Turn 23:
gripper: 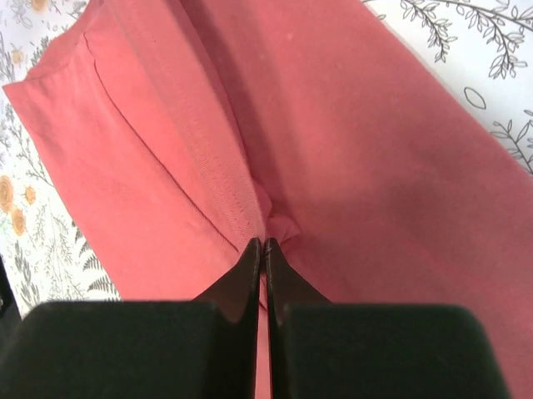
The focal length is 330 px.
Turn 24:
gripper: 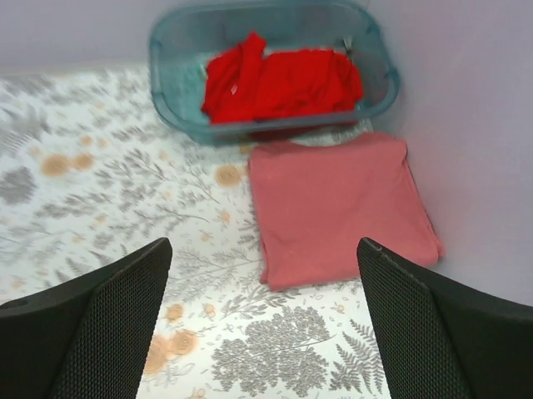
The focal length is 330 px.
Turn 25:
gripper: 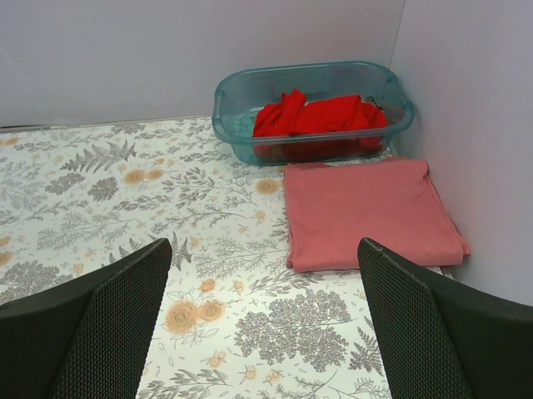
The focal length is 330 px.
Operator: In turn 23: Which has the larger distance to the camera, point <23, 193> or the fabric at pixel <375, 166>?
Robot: Point <23, 193>
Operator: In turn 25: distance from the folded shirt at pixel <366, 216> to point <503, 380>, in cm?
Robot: Roughly 45.8 cm
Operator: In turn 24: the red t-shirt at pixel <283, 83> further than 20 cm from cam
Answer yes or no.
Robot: Yes
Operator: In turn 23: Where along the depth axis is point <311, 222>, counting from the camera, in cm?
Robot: Roughly 16.3 cm
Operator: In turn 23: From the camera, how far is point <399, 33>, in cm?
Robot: Roughly 14.4 cm
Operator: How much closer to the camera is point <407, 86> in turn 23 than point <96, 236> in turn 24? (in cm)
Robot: 31.2 cm
